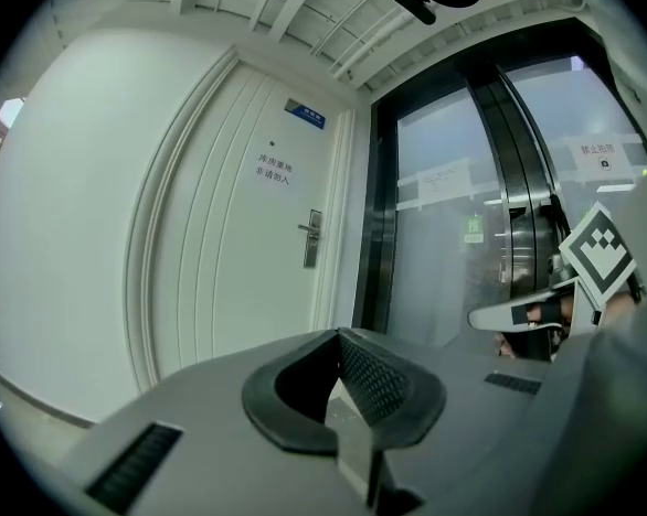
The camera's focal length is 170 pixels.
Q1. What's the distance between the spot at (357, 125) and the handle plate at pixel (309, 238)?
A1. 101.1 cm

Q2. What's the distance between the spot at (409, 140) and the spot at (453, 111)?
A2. 38.0 cm

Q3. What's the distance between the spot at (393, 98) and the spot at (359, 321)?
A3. 185.5 cm

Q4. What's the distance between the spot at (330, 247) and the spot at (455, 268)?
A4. 68.6 cm

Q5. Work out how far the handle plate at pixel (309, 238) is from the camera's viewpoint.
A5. 93.6 cm

